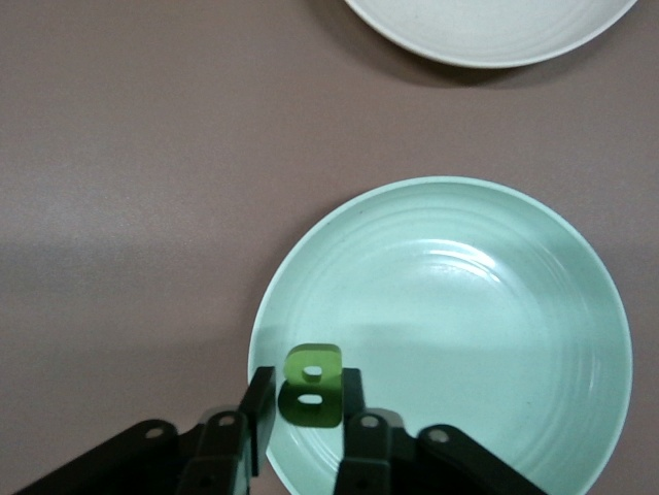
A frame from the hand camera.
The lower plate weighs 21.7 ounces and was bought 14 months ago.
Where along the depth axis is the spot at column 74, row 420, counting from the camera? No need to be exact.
0.22 m from the camera.
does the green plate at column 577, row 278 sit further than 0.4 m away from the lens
No
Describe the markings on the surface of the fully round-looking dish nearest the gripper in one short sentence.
It has faint concentric rings.
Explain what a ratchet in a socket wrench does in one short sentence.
It lets the handle swing back without turning the fastener the other way.
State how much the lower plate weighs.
21.7 ounces
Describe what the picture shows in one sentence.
A black gripper holds a green B-shaped piece over a mint-green plate on a brownish-grey surface, with part of a white plate at the top.
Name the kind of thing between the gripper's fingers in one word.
Letter
